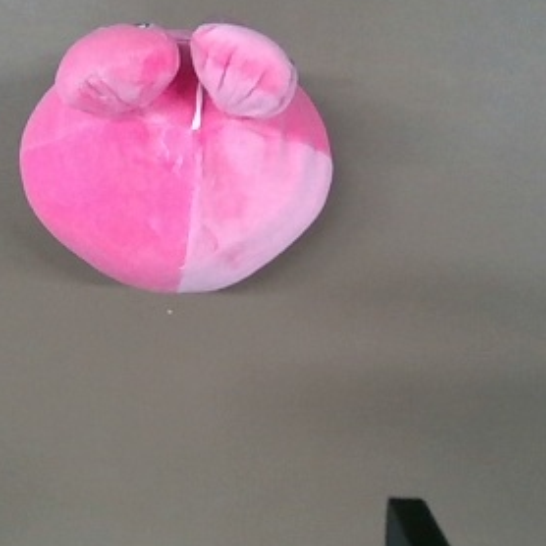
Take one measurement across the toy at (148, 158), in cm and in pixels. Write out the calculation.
Real size ~ 18.3 cm
Edges: (20, 158), (330, 158)
Apparent size = 330 - 20 = 310 px
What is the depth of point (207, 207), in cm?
39.6
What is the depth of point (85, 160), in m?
0.407
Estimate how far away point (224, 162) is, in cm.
39.5
